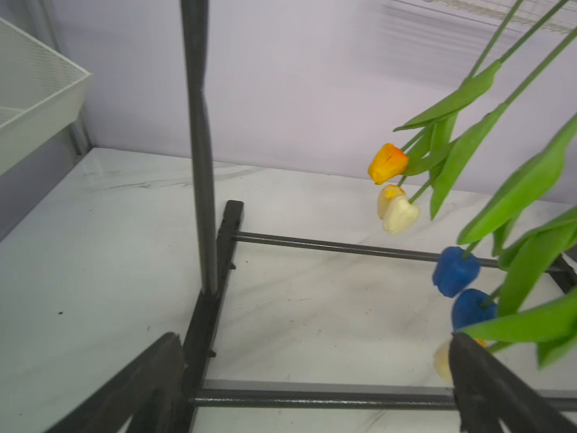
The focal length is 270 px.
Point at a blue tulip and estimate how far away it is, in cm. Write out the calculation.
Location: (456, 271)
Edge pixels: (437, 286), (466, 257)
Apparent size = √((466 − 437)² + (286 − 257)²) = 41 px
Real size ≈ 3.6 cm
Depth = focal length × real size ÷ apparent size = 270 × 3.6 ÷ 41 = 23.7 cm
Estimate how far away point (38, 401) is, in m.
0.233
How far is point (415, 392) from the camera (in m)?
0.295
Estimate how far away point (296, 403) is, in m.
0.255
